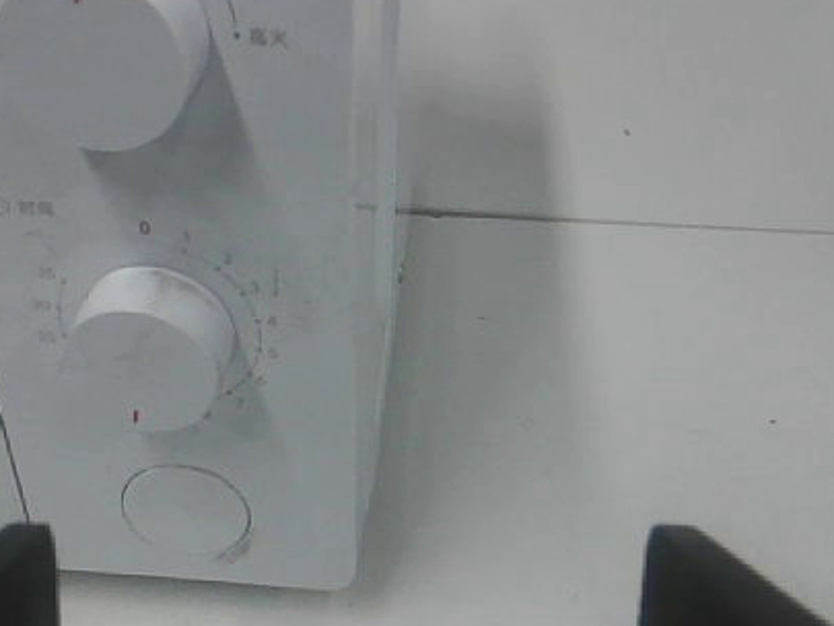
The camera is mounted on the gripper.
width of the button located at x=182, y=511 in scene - 4cm.
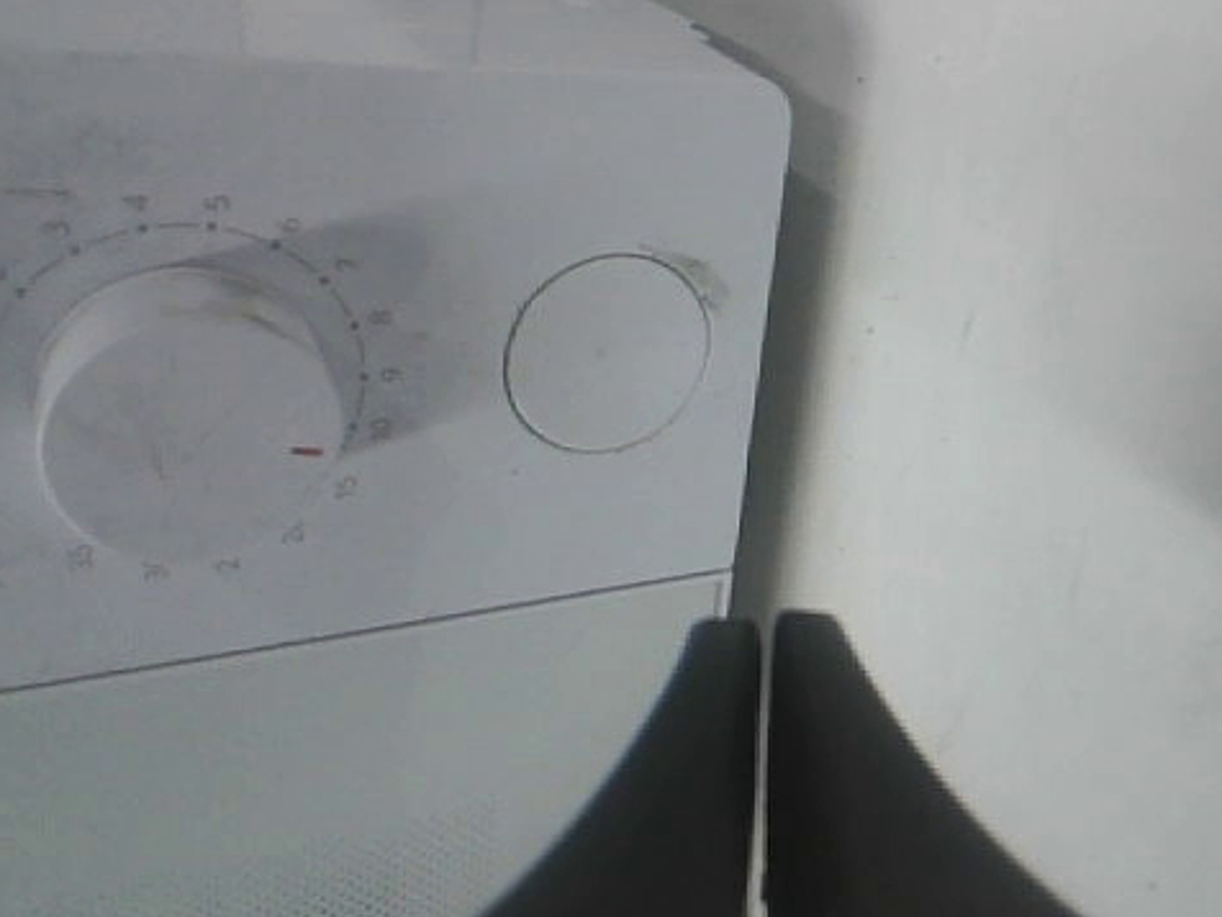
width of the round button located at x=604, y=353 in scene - 3cm.
